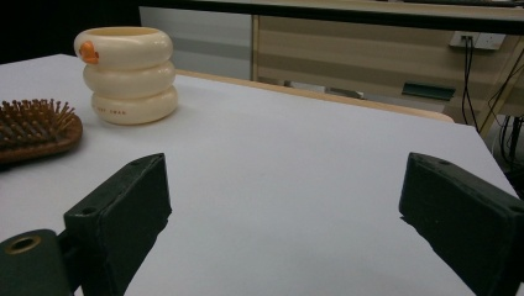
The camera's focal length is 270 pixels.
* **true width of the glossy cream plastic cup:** 0.097 metres
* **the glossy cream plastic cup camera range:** 0.286 metres
